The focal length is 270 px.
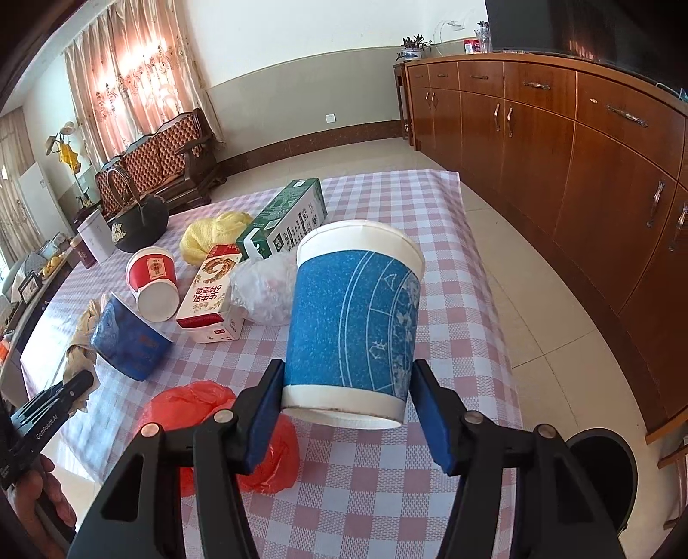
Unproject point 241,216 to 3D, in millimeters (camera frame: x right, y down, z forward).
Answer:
(-120, -92, 276)

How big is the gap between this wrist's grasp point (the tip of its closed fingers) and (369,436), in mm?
48

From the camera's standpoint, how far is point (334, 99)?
1938 mm

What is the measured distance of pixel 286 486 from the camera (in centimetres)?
11.5

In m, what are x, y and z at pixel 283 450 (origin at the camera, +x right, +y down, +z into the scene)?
(-0.032, 0.077, 0.114)

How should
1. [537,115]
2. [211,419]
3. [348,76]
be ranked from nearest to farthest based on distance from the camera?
[211,419]
[537,115]
[348,76]

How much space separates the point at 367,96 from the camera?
1932mm

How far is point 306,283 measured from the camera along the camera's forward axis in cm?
11.6

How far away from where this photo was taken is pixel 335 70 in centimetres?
172.0

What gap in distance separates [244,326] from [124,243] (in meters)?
0.41

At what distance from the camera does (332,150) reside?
222.2 centimetres

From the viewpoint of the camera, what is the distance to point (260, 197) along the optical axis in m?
0.44

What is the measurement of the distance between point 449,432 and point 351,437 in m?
0.09

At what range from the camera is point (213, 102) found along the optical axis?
5.759 feet

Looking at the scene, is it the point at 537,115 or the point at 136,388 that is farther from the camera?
the point at 537,115

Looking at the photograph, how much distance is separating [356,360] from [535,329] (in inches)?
31.06

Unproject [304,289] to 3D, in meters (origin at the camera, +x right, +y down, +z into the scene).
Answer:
(-0.018, -0.003, 0.116)

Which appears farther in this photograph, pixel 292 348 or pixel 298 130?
pixel 298 130

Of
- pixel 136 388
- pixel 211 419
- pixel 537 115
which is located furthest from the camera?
pixel 537 115

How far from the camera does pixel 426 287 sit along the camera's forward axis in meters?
0.21

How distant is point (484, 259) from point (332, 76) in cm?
214.2

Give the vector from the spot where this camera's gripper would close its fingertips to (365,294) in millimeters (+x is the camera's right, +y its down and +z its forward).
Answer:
(6, -37, -25)

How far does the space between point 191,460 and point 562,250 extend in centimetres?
105.2

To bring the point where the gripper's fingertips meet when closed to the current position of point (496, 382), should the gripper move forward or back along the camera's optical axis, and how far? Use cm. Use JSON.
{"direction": "forward", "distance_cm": 1.9}

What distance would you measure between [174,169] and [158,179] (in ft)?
0.73

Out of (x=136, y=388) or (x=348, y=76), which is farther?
(x=348, y=76)

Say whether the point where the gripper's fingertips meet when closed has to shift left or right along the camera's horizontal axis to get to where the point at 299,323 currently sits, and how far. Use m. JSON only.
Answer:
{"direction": "left", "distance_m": 0.020}
